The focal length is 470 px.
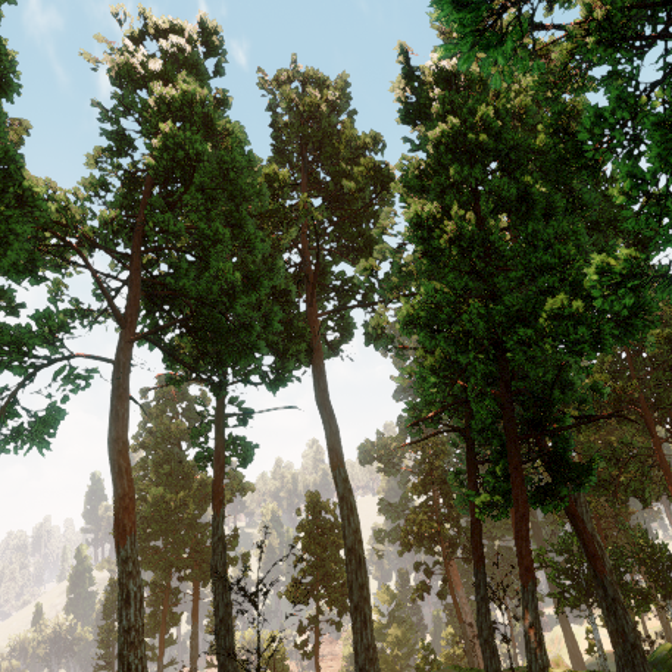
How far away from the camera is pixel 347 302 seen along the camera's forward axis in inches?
1321

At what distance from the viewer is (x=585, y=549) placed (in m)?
15.6

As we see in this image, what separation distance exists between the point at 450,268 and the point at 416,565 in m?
39.3

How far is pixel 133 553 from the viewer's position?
14.2m

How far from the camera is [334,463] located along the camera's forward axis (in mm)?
24332

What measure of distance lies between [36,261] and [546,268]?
647 inches

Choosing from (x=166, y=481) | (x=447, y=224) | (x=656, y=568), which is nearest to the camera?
(x=447, y=224)

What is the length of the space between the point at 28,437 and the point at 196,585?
5183cm

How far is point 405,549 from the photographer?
47910 mm

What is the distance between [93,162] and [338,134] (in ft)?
59.2

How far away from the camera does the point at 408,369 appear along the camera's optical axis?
14.3 m

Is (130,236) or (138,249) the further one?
(130,236)

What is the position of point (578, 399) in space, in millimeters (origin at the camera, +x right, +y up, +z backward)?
(11203, -2888, -20379)

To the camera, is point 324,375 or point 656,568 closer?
point 324,375

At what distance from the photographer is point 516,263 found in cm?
1290

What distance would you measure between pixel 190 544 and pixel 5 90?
175 feet

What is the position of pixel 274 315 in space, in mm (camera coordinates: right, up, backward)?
(-2240, 778, -18492)

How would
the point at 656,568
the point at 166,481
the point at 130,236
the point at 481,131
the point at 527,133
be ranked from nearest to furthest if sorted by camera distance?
the point at 481,131 < the point at 130,236 < the point at 527,133 < the point at 656,568 < the point at 166,481

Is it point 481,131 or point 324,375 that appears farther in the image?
point 324,375

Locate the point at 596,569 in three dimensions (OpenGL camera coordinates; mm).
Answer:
(9148, -8173, -15260)

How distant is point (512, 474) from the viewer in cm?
1379

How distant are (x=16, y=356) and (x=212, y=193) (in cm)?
915

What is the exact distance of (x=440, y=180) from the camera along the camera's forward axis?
1498 centimetres
